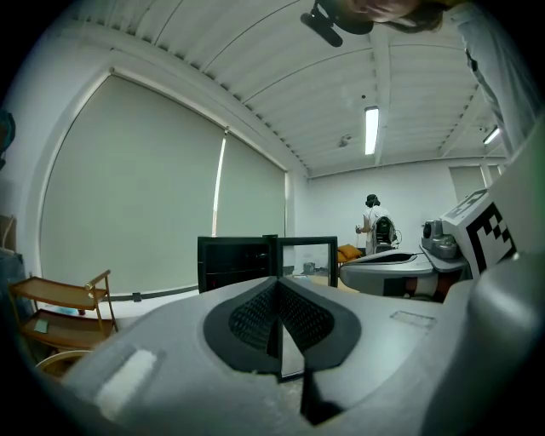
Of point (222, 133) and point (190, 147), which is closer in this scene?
point (190, 147)

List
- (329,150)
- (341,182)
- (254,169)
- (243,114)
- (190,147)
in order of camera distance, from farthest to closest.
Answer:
(341,182), (329,150), (254,169), (243,114), (190,147)

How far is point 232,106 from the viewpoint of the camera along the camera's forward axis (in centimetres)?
141.0

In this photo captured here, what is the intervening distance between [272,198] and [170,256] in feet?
6.292

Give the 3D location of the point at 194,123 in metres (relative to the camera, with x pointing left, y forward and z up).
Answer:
(0.973, 1.253, 1.151)

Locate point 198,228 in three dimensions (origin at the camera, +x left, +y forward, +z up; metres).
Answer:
(0.827, 1.321, -0.141)

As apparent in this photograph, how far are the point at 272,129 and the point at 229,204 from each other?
5.238 ft

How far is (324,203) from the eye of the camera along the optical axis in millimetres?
3360

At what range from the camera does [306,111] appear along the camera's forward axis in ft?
5.407

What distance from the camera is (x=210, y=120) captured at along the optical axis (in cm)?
142.9

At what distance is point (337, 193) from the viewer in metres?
3.181

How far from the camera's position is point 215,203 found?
1.519m

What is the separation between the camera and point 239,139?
6.138 ft

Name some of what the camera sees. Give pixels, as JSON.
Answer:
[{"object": "person", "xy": [373, 223]}, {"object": "fridge", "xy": [235, 261]}]

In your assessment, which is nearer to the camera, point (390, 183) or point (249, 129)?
point (249, 129)

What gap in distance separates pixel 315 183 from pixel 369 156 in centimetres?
159.7

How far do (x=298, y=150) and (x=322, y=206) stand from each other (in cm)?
160.1

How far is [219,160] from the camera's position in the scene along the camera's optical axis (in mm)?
1577
